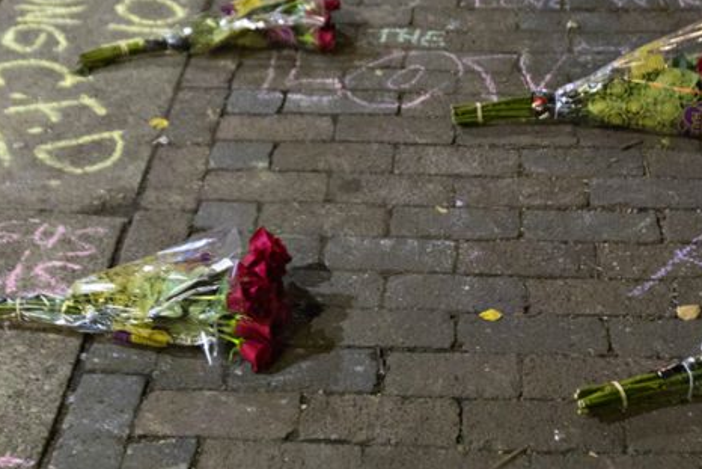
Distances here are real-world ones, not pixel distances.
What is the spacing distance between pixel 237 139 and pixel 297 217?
494 mm

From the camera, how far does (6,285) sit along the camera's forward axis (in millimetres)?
3377

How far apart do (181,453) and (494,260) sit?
1.10m

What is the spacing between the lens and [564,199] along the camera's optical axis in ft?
12.2

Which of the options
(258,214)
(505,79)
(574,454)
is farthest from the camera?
(505,79)

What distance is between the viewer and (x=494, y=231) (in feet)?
11.8

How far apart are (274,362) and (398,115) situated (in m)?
1.29

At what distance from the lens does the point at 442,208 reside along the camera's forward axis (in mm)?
3694

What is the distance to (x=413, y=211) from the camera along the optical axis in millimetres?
3681

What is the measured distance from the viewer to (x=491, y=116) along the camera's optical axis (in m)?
4.08

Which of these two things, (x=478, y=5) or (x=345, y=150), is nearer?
(x=345, y=150)

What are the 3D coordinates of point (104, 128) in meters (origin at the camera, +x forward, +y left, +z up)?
(4.07, 0.82, 0.35)

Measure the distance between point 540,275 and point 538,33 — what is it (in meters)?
1.49

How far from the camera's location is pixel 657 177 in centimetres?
382

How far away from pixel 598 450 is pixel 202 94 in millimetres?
2022

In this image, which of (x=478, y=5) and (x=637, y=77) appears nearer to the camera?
(x=637, y=77)

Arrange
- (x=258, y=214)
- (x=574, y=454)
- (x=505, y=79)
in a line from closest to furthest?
1. (x=574, y=454)
2. (x=258, y=214)
3. (x=505, y=79)

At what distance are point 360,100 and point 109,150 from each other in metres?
0.89

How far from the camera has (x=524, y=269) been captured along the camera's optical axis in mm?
3446

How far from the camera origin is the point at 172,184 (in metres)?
3.79

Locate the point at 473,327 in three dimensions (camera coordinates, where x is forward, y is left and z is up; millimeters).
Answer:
(3242, -325, -247)

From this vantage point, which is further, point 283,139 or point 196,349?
point 283,139

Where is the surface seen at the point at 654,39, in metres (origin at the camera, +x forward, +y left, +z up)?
(4.54, -1.14, 0.73)
